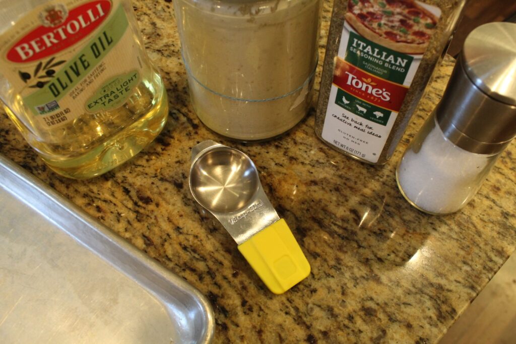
[request] Verify: width of the shaker glass body @ (440, 171) > 2 centimetres? Yes or no?
[reply] yes
[request] What's the camera depth reading for the shaker glass body @ (440, 171)? Give it in cm. Digits only.
[reply] 39.8
[request] teleop here, will the yellow silicone handle grip @ (276, 257) fit between the pads at 7 centimetres open? Yes or no?
[reply] yes
[request] What is the distance between the camera and the yellow silicone handle grip @ (276, 257)? Give it in cm. Digits only.
[reply] 40.2
